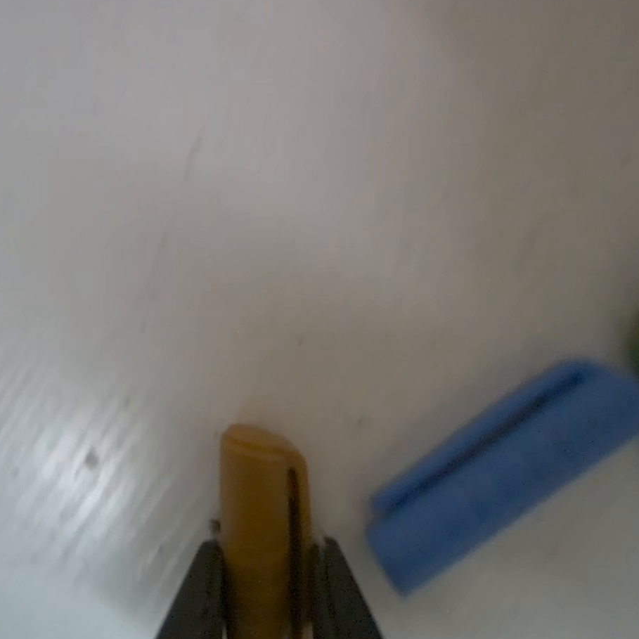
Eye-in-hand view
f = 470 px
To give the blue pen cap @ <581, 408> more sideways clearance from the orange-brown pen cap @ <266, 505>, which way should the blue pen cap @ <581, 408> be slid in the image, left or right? right
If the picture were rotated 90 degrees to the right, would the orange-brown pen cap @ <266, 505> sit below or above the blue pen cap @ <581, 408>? above
